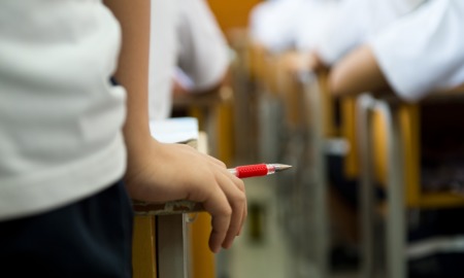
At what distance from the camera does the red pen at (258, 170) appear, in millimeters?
Approximately 1149 mm
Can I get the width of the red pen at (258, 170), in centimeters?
Approximately 1.2 cm
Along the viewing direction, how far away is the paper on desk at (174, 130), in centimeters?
Approximately 125.0 cm
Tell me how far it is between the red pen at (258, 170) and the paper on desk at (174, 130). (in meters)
Approximately 0.146 m
